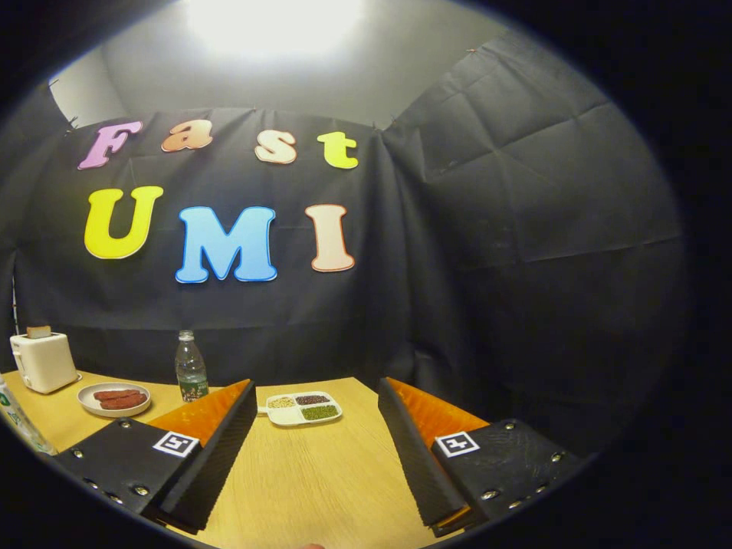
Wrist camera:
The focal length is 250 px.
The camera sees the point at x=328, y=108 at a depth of 36 inches.
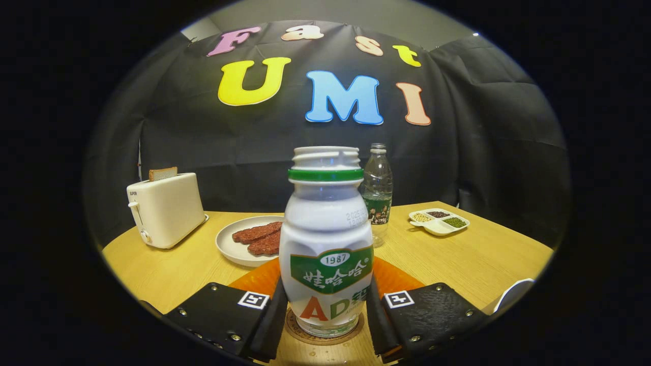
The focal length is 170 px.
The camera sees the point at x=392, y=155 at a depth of 27 inches.
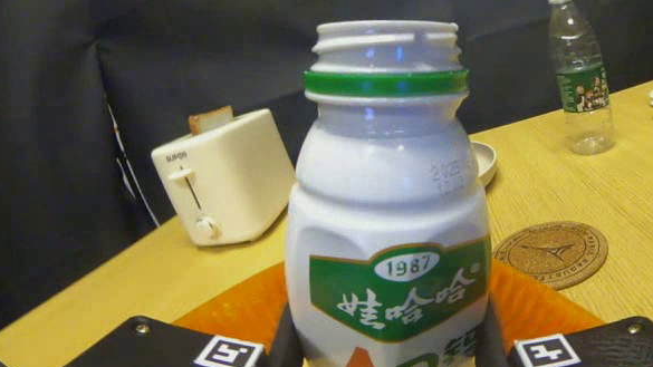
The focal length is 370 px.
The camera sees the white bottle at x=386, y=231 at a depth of 3 inches.
